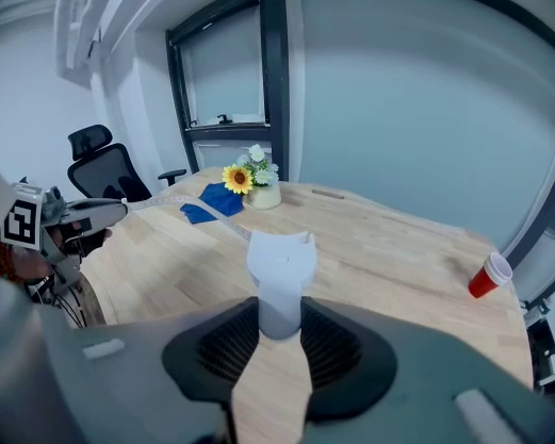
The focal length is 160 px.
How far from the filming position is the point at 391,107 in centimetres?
53.2

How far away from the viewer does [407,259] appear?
318mm

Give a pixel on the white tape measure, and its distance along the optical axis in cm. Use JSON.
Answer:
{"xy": [280, 266], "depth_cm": 11.5}

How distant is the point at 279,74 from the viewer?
587 mm

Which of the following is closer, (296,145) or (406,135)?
(406,135)

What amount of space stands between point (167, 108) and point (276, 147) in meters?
0.972

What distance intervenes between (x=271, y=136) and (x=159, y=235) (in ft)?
2.369

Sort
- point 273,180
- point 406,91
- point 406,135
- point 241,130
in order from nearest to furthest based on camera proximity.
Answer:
1. point 273,180
2. point 406,91
3. point 406,135
4. point 241,130

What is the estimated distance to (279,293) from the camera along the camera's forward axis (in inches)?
4.18

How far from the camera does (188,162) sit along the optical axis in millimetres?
1293

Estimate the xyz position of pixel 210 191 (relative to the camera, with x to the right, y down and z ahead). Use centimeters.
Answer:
(-25.5, -11.6, 57.6)

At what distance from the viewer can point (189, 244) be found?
395 millimetres

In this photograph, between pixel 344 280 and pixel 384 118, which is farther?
pixel 384 118

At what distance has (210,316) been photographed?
0.075 m

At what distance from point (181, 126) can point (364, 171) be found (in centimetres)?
140.2

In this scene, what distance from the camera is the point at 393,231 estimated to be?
39.1 centimetres

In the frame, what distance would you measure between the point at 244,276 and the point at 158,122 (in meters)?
1.350

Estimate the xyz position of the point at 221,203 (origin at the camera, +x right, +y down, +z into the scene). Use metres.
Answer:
(-0.184, -0.059, 0.505)
